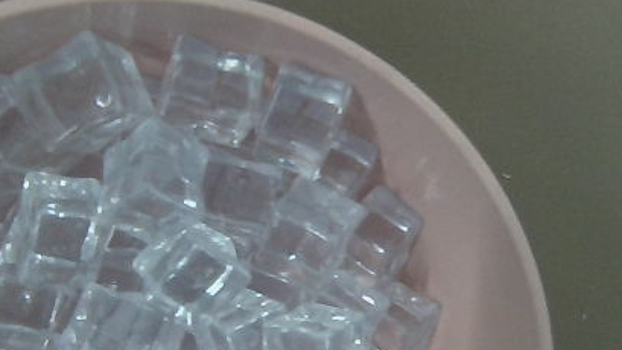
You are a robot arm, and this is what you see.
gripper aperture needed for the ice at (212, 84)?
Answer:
2.5 cm
